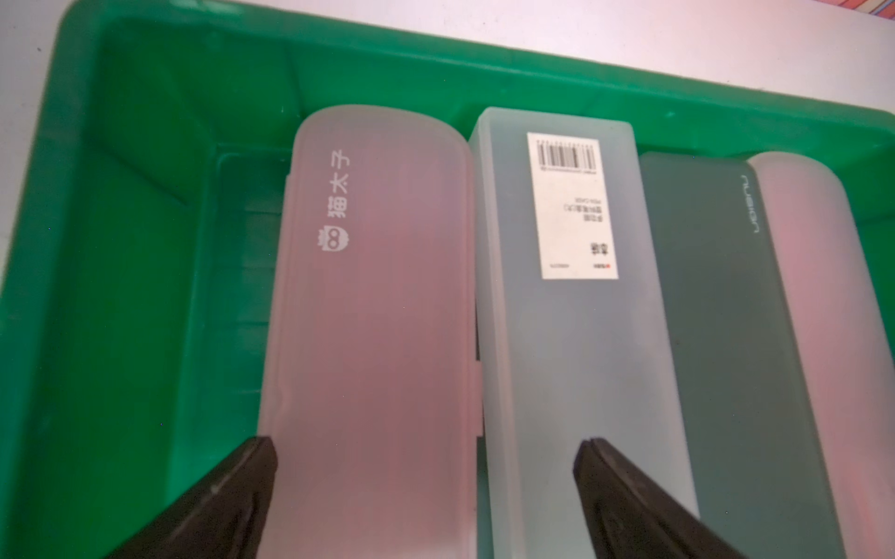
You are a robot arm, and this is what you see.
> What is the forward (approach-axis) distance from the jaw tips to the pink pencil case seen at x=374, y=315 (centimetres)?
approx. 2.8 cm
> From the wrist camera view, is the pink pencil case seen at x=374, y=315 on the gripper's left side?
yes
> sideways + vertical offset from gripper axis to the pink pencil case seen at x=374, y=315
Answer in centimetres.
2.2 cm to the left and 3.0 cm up
